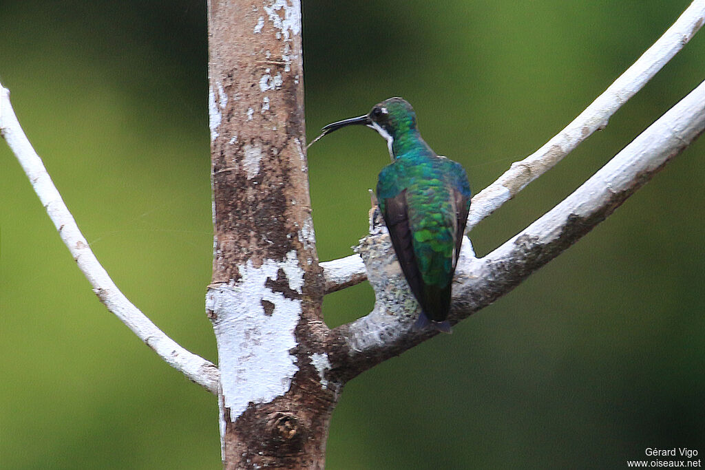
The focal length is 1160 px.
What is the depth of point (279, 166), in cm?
45.5
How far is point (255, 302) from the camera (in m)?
0.445
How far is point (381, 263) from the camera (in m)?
0.444
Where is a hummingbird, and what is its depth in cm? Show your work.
Location: (418, 208)
Endpoints: (389, 98), (448, 330)
Size in the image = √((448 − 389)² + (330 − 98)²) = 239 px
Actual size ≈ 9.3 cm
Depth = focal length × actual size ÷ size in the image = 1160 × 9.3 ÷ 239 = 45.1 cm
